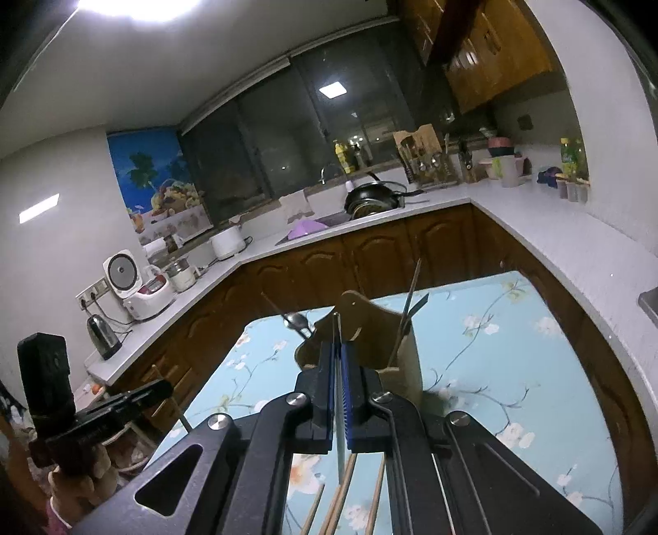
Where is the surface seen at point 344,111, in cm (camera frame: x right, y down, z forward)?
(8.6, -134.0, 168.3)

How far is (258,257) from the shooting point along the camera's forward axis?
57.17 inches

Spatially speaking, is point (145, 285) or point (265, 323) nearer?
point (265, 323)

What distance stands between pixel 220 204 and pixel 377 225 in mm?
1640

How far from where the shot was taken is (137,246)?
119.6 centimetres

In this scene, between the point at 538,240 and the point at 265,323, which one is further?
the point at 265,323

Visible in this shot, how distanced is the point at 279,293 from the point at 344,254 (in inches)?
19.53

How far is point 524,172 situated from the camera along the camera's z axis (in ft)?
3.479

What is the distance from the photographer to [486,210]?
0.802 m

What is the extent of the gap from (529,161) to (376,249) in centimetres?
109.5

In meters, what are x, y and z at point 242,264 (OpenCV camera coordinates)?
(-0.567, -0.102, 1.510)

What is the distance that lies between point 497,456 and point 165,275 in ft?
5.145

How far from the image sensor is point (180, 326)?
1019 millimetres

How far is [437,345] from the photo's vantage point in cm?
39.6

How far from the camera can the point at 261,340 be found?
622 millimetres

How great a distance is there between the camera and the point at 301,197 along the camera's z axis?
181.5 centimetres

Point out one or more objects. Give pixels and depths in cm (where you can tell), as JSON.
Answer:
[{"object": "thin metal utensil", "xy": [338, 432]}, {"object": "rice cooker", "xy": [136, 283], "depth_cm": 109.0}]

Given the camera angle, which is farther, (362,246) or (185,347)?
(362,246)
